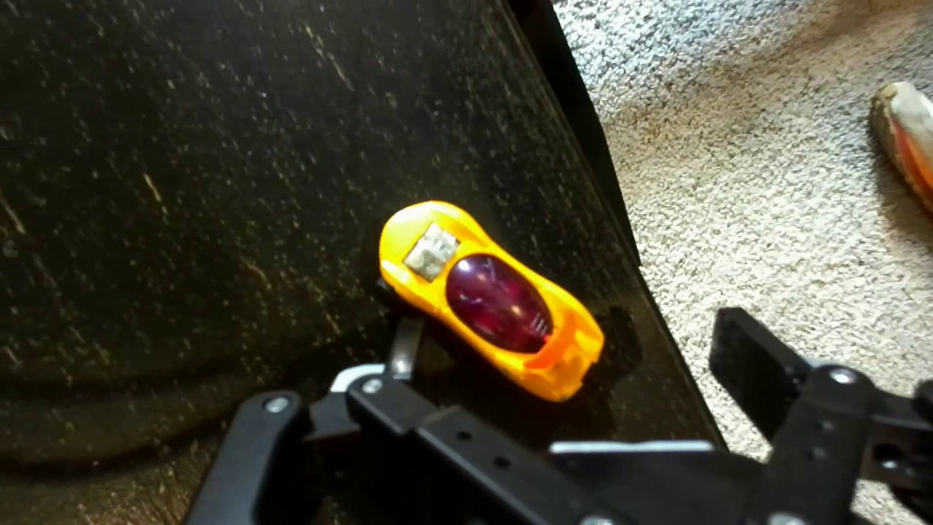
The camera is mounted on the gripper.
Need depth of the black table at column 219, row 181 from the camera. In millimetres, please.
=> 152mm
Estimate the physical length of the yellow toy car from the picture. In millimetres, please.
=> 72mm
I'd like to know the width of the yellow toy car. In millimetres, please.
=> 27mm
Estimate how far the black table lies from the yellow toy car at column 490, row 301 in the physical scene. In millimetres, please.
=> 84mm
